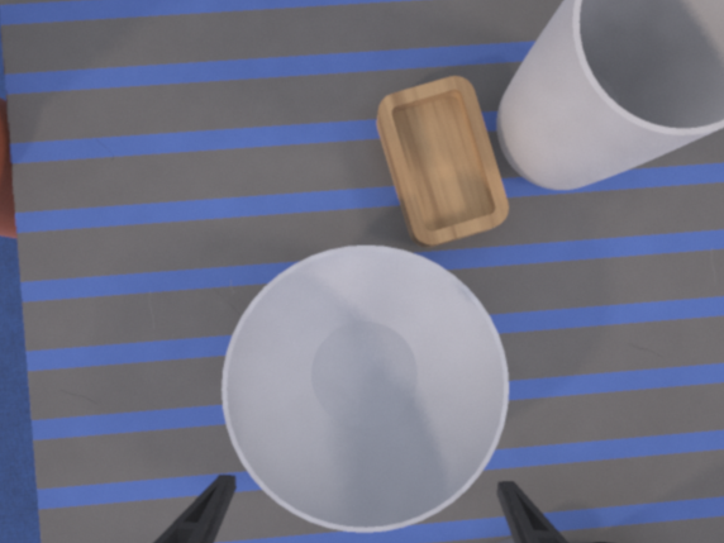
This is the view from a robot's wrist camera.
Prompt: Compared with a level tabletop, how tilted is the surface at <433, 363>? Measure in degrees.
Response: 29

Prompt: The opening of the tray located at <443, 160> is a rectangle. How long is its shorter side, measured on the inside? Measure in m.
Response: 0.041

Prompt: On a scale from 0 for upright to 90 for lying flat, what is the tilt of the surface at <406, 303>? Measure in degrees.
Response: 55

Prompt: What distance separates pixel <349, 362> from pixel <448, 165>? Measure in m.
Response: 0.128

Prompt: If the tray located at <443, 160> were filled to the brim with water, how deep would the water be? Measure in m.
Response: 0.010

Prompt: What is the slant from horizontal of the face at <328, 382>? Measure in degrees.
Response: 0

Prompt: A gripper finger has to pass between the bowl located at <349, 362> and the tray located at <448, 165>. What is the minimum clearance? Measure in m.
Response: 0.019

